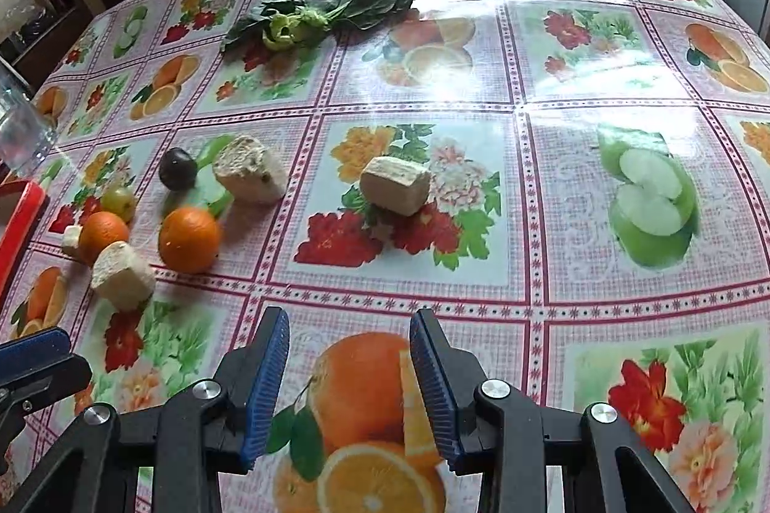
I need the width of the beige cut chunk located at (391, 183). about 31 millimetres
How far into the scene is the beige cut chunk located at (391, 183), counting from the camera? about 164 millimetres
